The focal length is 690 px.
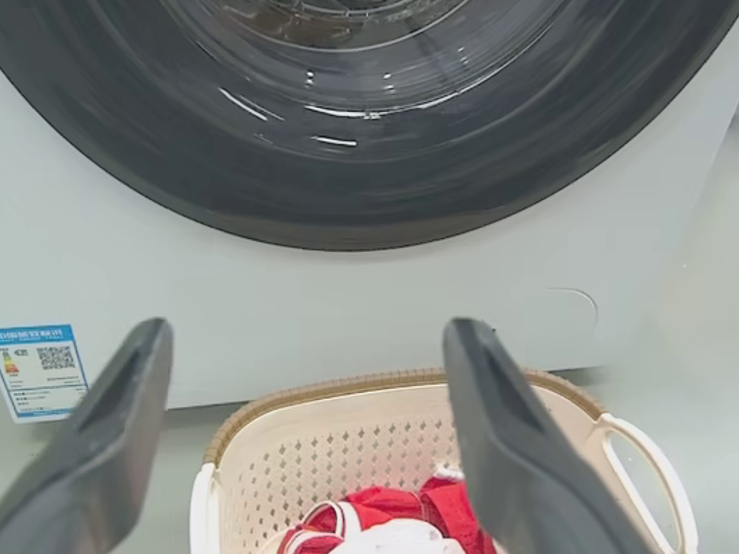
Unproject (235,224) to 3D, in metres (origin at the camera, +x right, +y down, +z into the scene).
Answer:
(-0.092, -0.036, 0.477)

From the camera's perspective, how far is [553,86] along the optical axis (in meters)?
0.492

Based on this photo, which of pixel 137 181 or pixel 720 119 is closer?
pixel 137 181

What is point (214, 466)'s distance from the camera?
0.430 m

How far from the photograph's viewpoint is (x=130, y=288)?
1.721 feet

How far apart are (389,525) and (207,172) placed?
282 millimetres

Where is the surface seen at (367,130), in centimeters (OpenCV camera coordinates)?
(-0.1, -10.0, 48.1)

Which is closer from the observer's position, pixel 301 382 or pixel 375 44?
pixel 375 44

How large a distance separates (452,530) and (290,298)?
22.4cm

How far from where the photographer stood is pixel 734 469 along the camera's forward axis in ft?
2.267

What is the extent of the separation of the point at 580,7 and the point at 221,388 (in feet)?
1.363

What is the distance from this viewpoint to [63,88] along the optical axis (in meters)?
0.404

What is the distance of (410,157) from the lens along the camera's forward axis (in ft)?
1.608

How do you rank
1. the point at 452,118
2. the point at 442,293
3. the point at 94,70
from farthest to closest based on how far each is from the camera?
the point at 442,293, the point at 452,118, the point at 94,70

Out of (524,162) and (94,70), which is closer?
(94,70)

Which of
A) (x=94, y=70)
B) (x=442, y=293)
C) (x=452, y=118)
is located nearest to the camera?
(x=94, y=70)

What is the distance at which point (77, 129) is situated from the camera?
0.419 metres

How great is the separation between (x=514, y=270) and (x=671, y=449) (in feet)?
0.896

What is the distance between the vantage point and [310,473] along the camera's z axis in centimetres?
52.5

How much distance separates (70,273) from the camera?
0.505 meters

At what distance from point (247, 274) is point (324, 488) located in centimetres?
18.3

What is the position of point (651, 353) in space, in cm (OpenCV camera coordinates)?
(33.0, 9.1, 82.1)

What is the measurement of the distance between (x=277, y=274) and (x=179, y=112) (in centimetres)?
15.9
